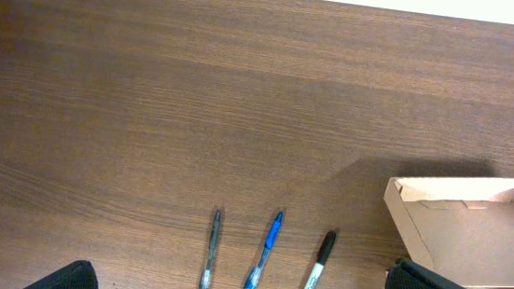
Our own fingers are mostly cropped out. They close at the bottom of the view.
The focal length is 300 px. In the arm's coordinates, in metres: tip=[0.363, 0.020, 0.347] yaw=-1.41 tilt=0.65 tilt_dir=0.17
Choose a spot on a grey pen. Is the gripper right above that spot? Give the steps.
Grey pen: pixel (205, 275)
Spot straight below the gripper: (247, 239)
Gap right in the image ≈ -0.060 m
Gap up in the image ≈ -0.051 m
Image right, in the arm's axes = (cos(yaw), sin(yaw)) = (cos(-1.41), sin(-1.41)) = (0.160, -0.987)
Image up, in the arm's axes = (-sin(yaw), cos(yaw)) = (0.987, 0.160)
Move = gap right × image right + gap up × image up = -0.060 × (0.160, -0.987) + (-0.051) × (0.987, 0.160) = (-0.060, 0.051) m
Target = tip + move = (0.363, 0.020) + (-0.060, 0.051) = (0.303, 0.071) m
Length of the move = √((-0.060)² + 0.051²) = 0.079 m
Lined up (within 0.02 m)? 0.079 ≥ 0.02, so no
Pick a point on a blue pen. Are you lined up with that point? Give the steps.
Blue pen: pixel (251, 282)
Spot straight below the gripper: (247, 239)
Gap right in the image ≈ 0.005 m
Gap up in the image ≈ -0.061 m
Image right, in the arm's axes = (cos(yaw), sin(yaw)) = (cos(-1.41), sin(-1.41)) = (0.160, -0.987)
Image up, in the arm's axes = (-sin(yaw), cos(yaw)) = (0.987, 0.160)
Move = gap right × image right + gap up × image up = 0.005 × (0.160, -0.987) + (-0.061) × (0.987, 0.160) = (-0.059, -0.015) m
Target = tip + move = (0.363, 0.020) + (-0.059, -0.015) = (0.304, 0.005) m
Length of the move = √((-0.059)² + (-0.015)²) = 0.061 m
Lined up (within 0.02 m)? 0.061 ≥ 0.02, so no
